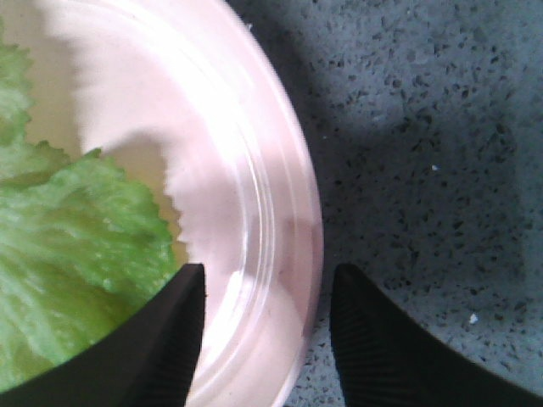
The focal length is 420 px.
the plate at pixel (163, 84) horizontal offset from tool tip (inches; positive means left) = 1.3
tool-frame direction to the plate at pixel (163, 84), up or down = up
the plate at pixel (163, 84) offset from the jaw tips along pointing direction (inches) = 1.5
